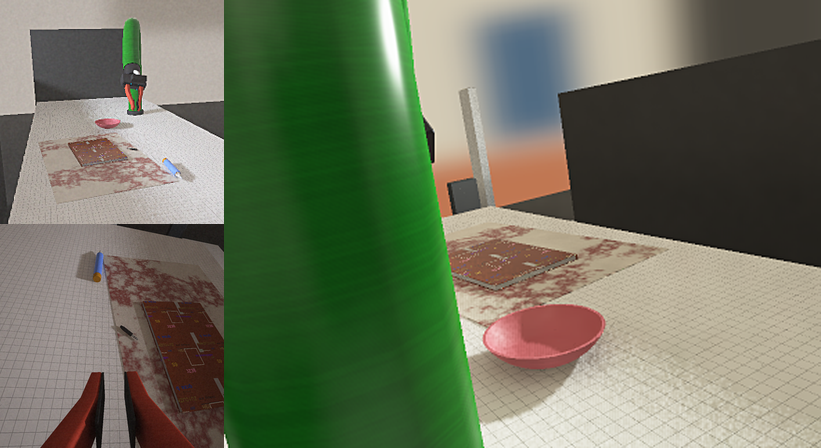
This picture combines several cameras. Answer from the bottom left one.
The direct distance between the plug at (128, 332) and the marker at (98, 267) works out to 0.185 m.
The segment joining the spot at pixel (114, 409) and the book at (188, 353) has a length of 0.164 m.
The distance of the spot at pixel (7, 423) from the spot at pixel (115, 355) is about 0.164 m.
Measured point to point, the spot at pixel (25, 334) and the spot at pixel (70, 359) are 0.087 m apart.
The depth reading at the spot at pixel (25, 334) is 0.240 m.
